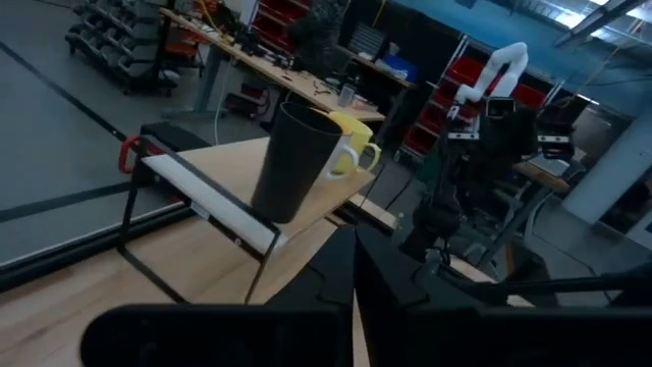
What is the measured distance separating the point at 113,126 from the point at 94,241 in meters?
2.210

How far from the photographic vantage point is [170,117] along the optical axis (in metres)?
2.706

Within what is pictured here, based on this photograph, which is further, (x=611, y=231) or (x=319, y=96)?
(x=611, y=231)

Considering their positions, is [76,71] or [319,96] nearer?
[319,96]

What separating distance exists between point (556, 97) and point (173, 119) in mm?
4204

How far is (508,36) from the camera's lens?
392.4cm

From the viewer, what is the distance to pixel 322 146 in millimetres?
354

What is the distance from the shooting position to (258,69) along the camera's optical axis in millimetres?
2182

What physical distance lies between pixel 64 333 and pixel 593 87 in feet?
16.434

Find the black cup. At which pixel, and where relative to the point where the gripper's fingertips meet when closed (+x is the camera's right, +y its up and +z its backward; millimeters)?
(295, 162), offset (-45, 45, -250)

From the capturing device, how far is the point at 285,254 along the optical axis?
23.30 inches

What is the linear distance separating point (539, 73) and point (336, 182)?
4.375m

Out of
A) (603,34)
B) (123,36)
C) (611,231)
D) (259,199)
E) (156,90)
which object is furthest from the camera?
(611,231)

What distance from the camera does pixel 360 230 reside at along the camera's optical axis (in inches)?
4.00

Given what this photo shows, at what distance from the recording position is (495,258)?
111.51 inches

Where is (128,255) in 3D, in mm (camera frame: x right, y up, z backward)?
(-270, -93, -444)

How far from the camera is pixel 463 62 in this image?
3864mm

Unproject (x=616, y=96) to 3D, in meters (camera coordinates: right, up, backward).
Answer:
(3.311, 1.038, -3.743)
